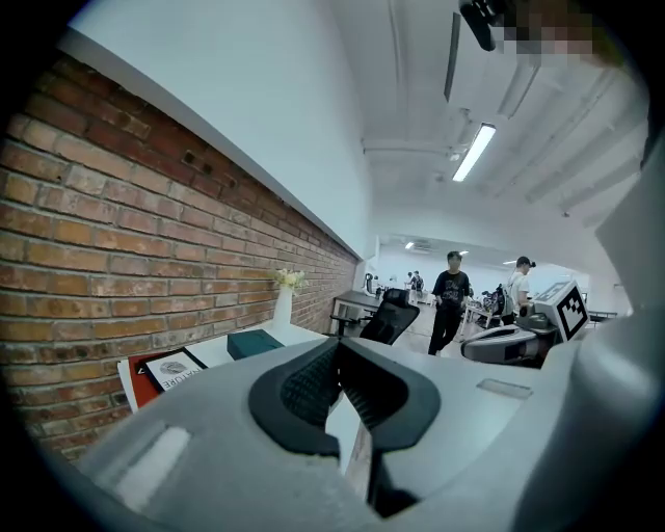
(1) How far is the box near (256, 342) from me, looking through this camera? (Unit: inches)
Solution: 19.0 in
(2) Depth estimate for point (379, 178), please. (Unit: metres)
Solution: 2.934 m
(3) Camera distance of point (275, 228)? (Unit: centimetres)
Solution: 81.8 cm
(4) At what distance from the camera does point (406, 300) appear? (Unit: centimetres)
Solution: 134.1 cm
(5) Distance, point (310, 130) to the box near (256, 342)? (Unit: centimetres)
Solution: 102.4 cm
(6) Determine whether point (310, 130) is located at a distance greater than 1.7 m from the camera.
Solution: no
